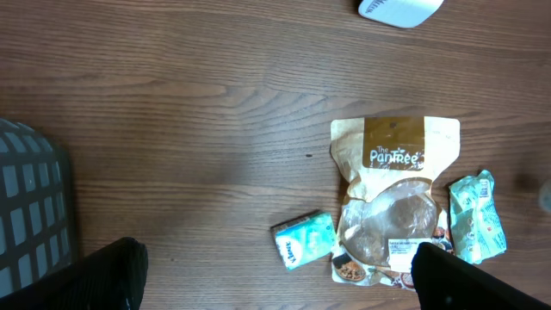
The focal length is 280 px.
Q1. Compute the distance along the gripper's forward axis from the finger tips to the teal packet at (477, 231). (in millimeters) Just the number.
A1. 234

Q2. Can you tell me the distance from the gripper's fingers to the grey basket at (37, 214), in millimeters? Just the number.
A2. 248

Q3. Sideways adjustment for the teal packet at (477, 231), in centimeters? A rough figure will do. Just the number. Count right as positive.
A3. +28

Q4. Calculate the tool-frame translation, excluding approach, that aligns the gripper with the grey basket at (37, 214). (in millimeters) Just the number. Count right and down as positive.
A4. [-204, +77]

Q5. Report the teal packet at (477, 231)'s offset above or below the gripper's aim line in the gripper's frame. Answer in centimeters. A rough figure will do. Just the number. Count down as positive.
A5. +19

